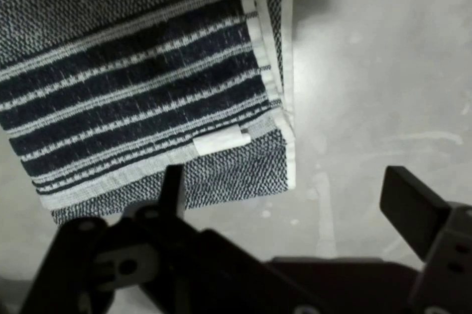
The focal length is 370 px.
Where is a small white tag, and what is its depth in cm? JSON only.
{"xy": [220, 140], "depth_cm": 26.0}
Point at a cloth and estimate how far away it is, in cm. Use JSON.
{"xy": [107, 21], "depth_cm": 23.5}
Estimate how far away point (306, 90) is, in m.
0.284
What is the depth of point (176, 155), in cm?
26.5
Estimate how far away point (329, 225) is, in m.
0.347
